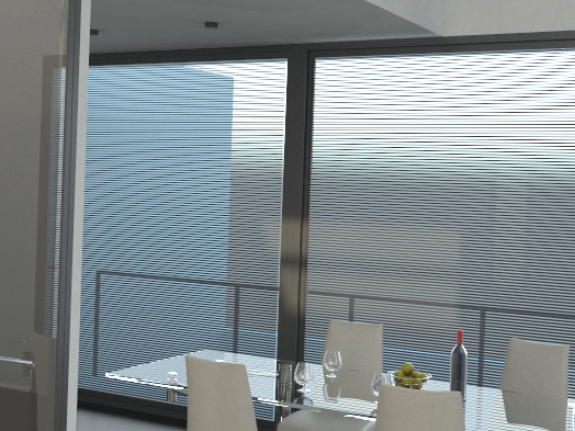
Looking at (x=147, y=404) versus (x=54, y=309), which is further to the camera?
(x=147, y=404)

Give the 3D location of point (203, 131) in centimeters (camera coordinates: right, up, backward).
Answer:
(-61, 61, -701)

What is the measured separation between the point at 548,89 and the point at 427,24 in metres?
0.82

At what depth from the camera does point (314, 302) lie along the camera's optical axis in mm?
6593

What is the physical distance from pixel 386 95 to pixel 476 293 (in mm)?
1387

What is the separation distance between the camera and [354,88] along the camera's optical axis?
6442mm

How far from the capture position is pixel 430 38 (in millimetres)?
6197

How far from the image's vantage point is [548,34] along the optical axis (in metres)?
5.86

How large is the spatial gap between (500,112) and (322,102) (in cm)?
122

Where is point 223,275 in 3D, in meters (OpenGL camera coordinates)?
(-0.46, -0.43, -6.94)

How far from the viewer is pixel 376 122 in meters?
6.36

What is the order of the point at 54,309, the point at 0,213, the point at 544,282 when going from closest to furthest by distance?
1. the point at 0,213
2. the point at 54,309
3. the point at 544,282

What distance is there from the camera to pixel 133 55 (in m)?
7.27

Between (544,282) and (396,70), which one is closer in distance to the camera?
(544,282)

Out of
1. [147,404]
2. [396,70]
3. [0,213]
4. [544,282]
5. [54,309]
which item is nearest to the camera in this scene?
[0,213]

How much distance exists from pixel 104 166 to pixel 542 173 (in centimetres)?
329

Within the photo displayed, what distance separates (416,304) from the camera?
6.25m

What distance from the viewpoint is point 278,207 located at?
6710mm

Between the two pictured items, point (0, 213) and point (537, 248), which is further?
point (537, 248)

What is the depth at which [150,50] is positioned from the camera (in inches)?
283

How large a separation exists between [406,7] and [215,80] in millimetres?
1827

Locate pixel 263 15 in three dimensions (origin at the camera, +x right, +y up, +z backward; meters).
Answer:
(-0.14, 1.16, -5.61)

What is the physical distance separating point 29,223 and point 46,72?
0.50 m
